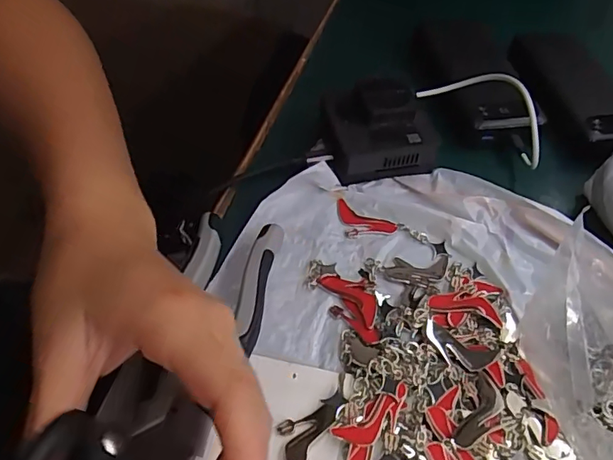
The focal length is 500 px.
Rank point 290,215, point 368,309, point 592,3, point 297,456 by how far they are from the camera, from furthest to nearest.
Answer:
1. point 592,3
2. point 290,215
3. point 368,309
4. point 297,456

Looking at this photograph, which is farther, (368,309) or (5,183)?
(5,183)

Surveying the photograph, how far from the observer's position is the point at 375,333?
294mm

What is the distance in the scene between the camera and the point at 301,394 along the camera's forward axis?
0.904 ft

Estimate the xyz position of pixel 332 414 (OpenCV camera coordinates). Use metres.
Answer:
(0.015, 0.097, 0.266)

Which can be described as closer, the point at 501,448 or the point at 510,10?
the point at 501,448

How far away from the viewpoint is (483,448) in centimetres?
25.1

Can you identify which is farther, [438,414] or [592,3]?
[592,3]

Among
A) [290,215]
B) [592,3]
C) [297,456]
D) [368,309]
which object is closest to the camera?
[297,456]

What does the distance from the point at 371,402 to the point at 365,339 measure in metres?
0.038

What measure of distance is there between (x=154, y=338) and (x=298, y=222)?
0.573 feet

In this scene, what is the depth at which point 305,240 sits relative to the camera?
1.119ft

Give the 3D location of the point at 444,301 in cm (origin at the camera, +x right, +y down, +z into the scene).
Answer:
(8.6, 4.4, 30.6)

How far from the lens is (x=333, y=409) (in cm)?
26.7

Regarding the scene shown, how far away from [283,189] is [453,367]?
0.531 feet

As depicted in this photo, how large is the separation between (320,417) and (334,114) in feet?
0.696

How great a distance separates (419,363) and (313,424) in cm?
6.8

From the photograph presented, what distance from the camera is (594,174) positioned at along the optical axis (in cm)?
36.1

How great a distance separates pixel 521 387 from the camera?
10.77 inches

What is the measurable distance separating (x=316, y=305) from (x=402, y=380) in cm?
7.0

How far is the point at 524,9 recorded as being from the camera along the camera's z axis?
758 mm

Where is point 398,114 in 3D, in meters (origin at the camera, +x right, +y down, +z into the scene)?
(0.068, -0.085, 0.362)

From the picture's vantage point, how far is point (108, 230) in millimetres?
230
